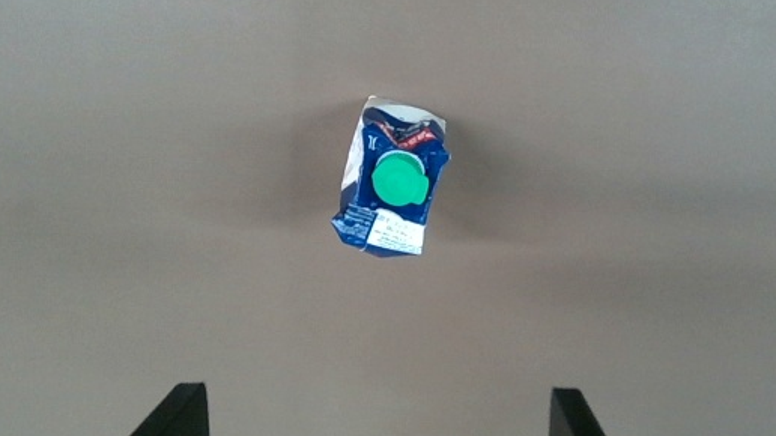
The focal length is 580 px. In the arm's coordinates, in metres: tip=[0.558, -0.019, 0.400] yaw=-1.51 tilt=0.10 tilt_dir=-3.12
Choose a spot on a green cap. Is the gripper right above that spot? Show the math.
Green cap: at (400, 184)
Going straight down, the gripper lands at: (403, 213)
Error right in the picture ≈ -0.001 m
Error up in the picture ≈ 0.020 m
Picture right, in the arm's axes = (cos(yaw), sin(yaw)) = (cos(-1.51), sin(-1.51)) = (0.061, -0.998)
Picture up, in the arm's axes = (-sin(yaw), cos(yaw)) = (0.998, 0.061)
Move = error right × picture right + error up × picture up = -0.001 × (0.061, -0.998) + 0.020 × (0.998, 0.061) = (0.020, 0.002) m
New position = tip + move = (0.558, -0.019) + (0.020, 0.002) = (0.578, -0.017) m
Distance to move = √(0.020² + 0.002²) = 0.02010 m
Lined up (within 0.02 m)? 0.02010 ≥ 0.02, so no
